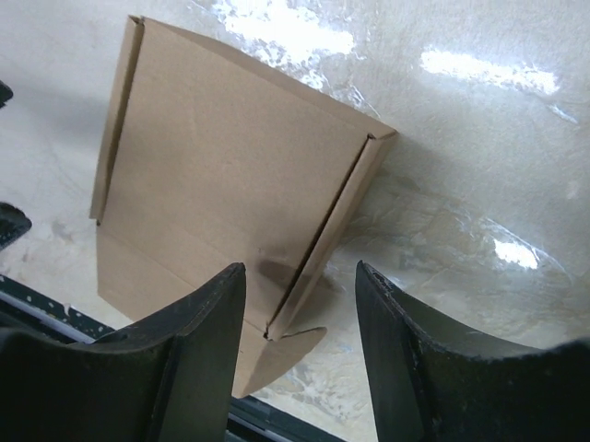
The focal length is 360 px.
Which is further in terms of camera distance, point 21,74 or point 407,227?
point 21,74

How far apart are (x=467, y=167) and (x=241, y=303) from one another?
12.2 cm

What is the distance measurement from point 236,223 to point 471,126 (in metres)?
0.116

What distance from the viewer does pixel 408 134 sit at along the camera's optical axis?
0.177 metres

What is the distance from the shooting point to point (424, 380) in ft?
0.209

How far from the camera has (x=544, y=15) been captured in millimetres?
146

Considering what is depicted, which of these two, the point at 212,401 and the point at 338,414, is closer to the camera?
the point at 212,401

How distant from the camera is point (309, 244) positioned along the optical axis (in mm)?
145

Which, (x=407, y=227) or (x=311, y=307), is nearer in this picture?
(x=407, y=227)

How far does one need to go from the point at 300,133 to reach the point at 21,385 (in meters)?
0.114

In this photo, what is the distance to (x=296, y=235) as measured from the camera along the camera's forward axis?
0.146m

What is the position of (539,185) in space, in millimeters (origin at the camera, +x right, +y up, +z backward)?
(108, 19, -163)

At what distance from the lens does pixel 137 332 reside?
77mm

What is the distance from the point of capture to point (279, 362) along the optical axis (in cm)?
19.5

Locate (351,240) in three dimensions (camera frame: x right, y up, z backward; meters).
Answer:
(0.027, -0.008, -0.202)

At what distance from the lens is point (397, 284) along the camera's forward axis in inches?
7.88

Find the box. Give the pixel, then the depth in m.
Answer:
[222,176], 0.150 m

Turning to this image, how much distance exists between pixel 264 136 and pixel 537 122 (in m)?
0.119
